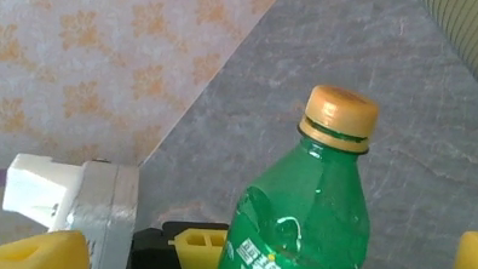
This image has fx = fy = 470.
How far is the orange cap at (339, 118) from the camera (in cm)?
19.5
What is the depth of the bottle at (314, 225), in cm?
20.0
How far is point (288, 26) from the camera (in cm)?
61.5
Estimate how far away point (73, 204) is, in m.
0.172
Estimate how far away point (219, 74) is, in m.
0.648
